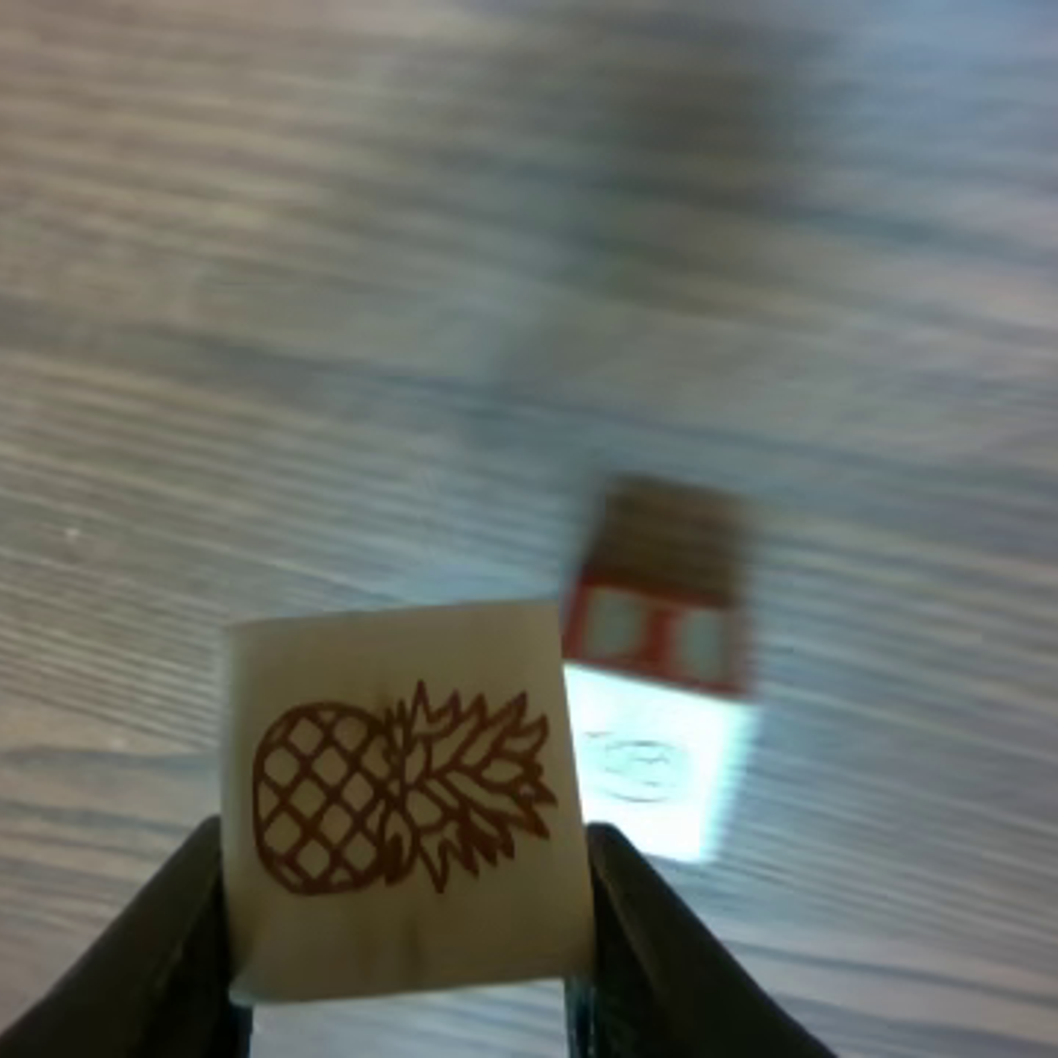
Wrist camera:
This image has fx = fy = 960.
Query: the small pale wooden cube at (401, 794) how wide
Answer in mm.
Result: 30
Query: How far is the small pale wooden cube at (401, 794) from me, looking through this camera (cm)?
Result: 8.0
